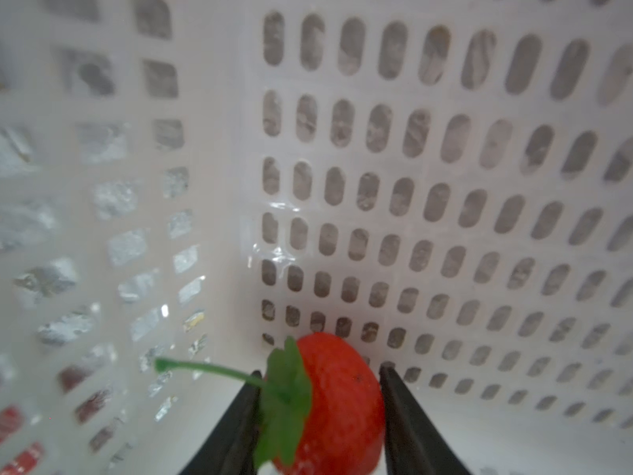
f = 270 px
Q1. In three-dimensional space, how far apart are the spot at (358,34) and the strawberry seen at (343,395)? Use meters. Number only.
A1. 0.086

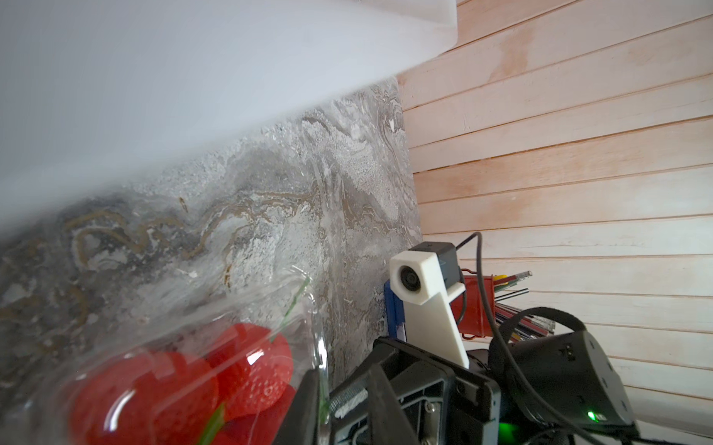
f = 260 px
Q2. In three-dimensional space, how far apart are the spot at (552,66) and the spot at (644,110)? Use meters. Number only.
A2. 0.137

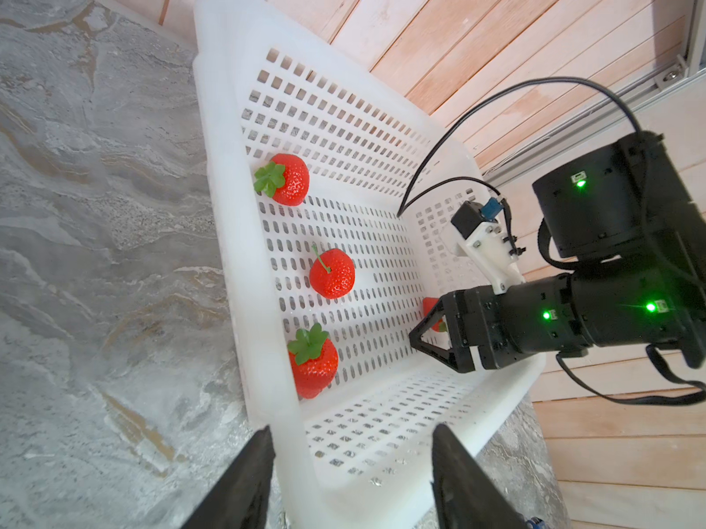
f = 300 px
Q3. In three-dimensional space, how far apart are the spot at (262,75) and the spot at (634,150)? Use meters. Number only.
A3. 0.226

